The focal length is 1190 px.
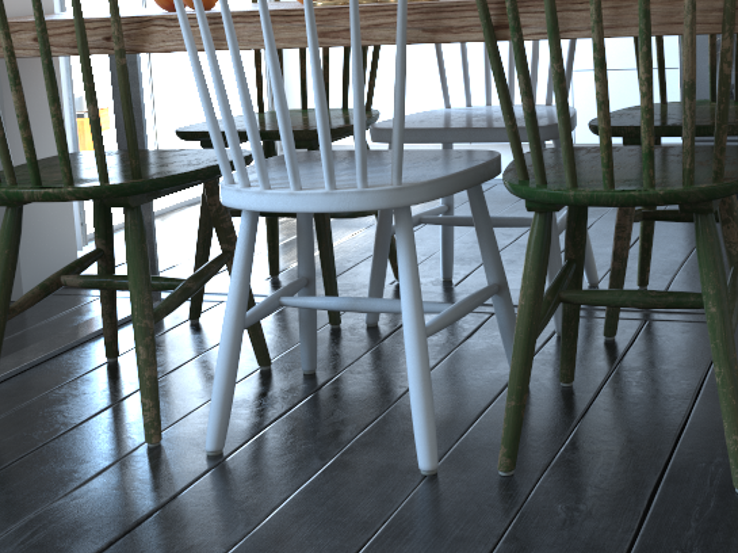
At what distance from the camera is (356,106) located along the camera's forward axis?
1764 mm

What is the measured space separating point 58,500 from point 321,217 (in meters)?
0.96

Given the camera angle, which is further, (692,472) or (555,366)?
(555,366)

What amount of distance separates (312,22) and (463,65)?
120 cm

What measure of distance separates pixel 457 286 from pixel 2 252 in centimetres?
116

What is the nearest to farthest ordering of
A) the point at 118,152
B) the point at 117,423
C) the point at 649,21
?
the point at 649,21
the point at 117,423
the point at 118,152

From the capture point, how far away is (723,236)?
1972 millimetres

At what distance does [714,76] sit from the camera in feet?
8.62

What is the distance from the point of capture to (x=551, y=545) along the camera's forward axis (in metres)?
1.62

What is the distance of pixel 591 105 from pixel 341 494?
264 centimetres

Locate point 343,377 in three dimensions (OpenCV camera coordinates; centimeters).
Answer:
(-5, 19, 236)

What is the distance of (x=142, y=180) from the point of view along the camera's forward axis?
2045mm

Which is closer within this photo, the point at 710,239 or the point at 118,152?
the point at 710,239

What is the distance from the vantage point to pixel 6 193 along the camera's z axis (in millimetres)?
2057

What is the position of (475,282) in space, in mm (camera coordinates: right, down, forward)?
(267, 15, 2984)

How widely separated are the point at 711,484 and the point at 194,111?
43.5ft

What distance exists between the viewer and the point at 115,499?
1891 millimetres

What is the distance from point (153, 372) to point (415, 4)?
78 cm

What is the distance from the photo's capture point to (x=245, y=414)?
2.20 meters

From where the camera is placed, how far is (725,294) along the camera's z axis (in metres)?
1.70

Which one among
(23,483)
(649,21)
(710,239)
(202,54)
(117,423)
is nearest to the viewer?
(649,21)

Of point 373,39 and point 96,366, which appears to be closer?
point 373,39

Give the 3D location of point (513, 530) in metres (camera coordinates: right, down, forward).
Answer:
(0.20, 0.34, 1.67)
